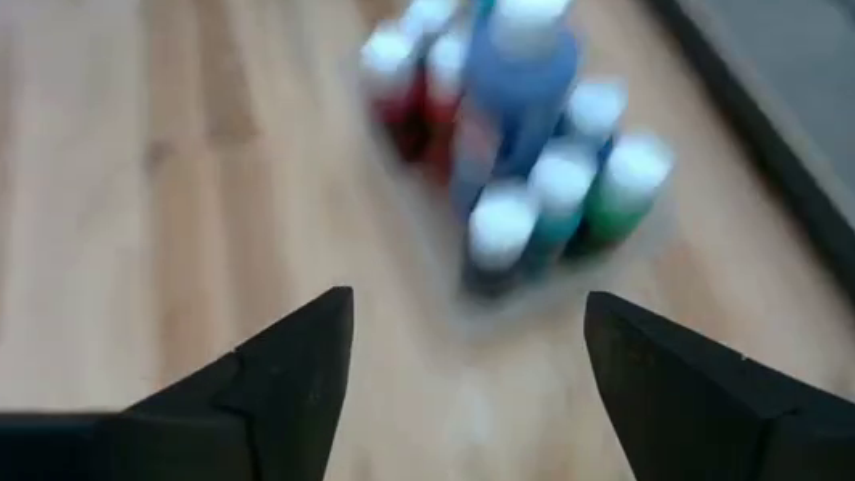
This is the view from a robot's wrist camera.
How far am I from the bottles located at (516, 121), measured at the fingertips?
Answer: 13.5 cm
